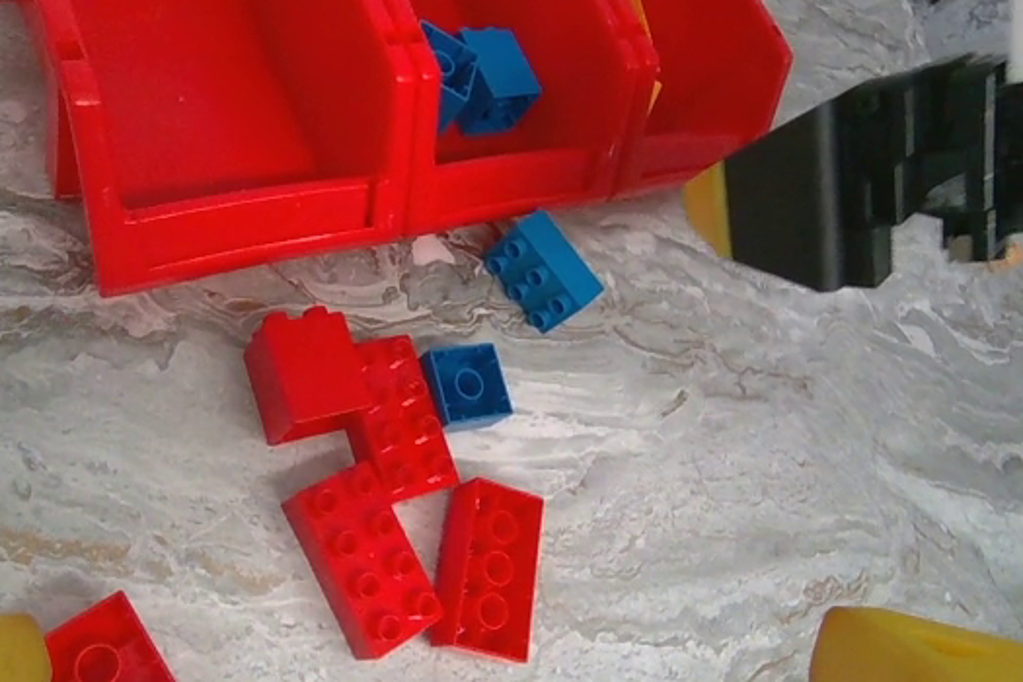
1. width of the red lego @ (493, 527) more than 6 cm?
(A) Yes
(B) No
(B) No
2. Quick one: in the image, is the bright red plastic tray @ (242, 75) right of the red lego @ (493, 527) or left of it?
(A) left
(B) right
(A) left
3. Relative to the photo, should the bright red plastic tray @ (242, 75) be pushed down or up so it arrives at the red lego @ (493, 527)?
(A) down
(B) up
(A) down
